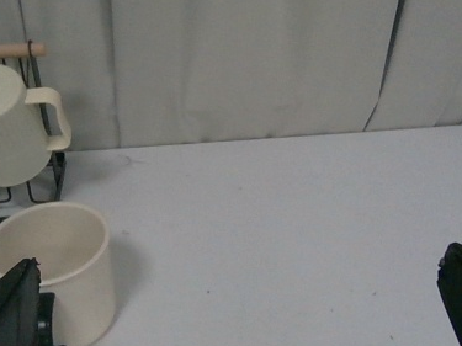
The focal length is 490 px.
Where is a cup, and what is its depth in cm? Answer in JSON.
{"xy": [64, 234], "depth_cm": 42.6}
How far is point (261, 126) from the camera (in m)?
0.646
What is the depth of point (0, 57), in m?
0.499
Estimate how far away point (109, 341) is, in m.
0.393
